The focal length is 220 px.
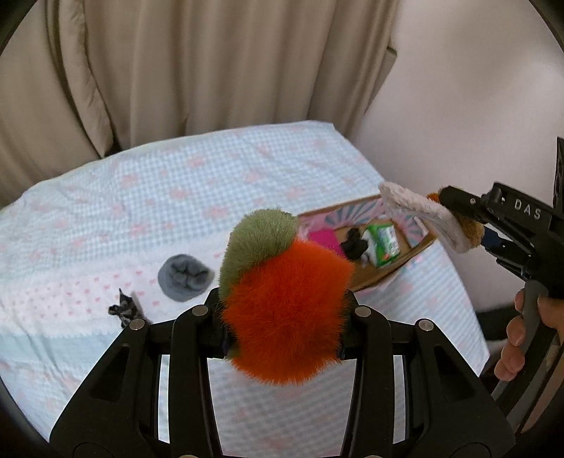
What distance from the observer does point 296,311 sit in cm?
7.1

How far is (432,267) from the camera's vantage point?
0.49m

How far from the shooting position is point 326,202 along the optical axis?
1.931 ft

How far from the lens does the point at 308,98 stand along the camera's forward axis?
0.76 m

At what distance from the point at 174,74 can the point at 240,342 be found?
0.73 meters

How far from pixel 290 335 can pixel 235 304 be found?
2.4 centimetres

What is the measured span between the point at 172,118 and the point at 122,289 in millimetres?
559

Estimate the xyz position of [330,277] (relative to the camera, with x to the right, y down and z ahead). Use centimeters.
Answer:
(1.8, 2.2, 8.1)

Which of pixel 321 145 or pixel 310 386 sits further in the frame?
pixel 321 145

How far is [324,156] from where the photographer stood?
27.53 inches

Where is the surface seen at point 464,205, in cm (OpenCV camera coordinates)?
(14.5, -1.1, 12.8)

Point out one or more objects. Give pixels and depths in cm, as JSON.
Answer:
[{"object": "checked bed", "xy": [177, 183], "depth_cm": 53.7}]

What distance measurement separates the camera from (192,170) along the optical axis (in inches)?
22.30

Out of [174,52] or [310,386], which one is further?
[174,52]

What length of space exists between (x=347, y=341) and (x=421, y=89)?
0.86m

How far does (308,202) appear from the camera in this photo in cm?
57.8

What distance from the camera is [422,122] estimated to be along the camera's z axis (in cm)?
62.2

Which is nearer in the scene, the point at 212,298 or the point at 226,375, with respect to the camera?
the point at 212,298
